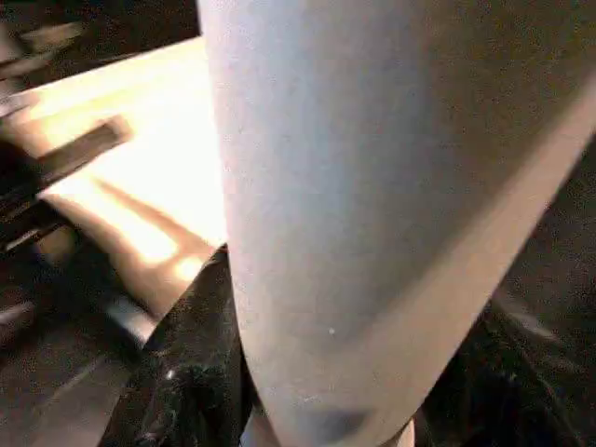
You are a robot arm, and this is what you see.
Q1. When you look at this picture and think about how far things are from the camera, which would you say is nearer, the spot at pixel (134, 399) or the spot at pixel (349, 98)? Format: JSON
A1. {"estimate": "spot at pixel (349, 98)"}

Q2. Please report the distance between the lens and the spot at pixel (155, 374). (Unit: mm) Roughly is fine. Format: JSON
A2. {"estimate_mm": 63}

Q3. I want to know how far the spot at pixel (525, 390) is from the camera. (Unit: mm) Roughly is fine. Format: JSON
A3. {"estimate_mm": 63}

Q4. Could you tell me how far apart the spot at pixel (134, 399) and the spot at pixel (525, 390) really are (mm)? Roughly is fine. Format: JSON
A4. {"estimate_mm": 66}

